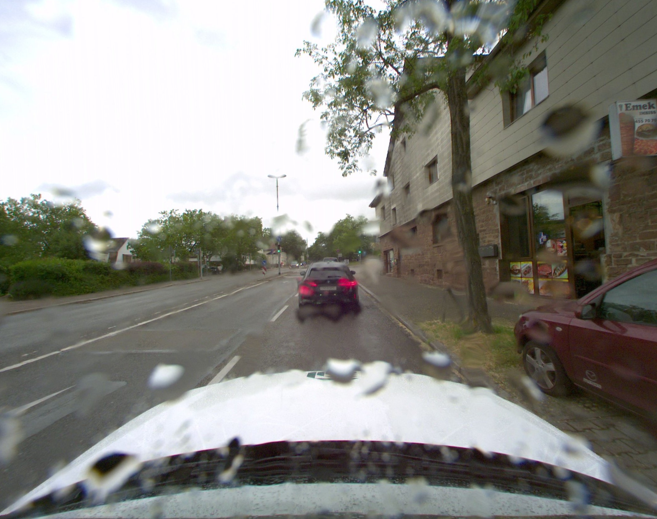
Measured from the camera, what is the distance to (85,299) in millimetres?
15188

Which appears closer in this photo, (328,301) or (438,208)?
(328,301)

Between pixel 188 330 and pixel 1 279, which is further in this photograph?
pixel 1 279

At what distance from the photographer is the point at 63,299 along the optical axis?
605 inches

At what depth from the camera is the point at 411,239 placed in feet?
60.4

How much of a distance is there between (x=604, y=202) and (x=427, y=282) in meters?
9.56

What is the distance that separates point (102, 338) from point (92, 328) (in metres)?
1.66

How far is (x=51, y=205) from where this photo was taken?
4834cm

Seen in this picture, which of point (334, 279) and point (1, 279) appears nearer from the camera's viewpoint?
point (334, 279)

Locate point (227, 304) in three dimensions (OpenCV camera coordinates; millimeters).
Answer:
(-3650, 1596, 10978)

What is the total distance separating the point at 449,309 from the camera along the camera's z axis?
8086 millimetres

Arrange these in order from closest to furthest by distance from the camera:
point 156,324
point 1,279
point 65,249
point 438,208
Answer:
point 156,324, point 438,208, point 1,279, point 65,249

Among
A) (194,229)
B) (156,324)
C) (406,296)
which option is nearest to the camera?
(156,324)

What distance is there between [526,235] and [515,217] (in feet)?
2.62

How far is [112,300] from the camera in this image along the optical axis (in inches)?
557

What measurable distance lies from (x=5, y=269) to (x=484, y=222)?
76.5 ft

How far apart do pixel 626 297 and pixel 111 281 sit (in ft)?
81.3

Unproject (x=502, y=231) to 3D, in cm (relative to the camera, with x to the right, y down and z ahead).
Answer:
(521, -84, 908)

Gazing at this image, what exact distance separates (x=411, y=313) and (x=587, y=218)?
495 cm

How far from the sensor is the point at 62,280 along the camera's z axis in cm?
1698

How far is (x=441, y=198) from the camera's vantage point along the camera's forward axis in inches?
495

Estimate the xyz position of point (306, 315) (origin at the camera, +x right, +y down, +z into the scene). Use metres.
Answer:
(-0.61, 1.56, 8.61)

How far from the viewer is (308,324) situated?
8.60 metres
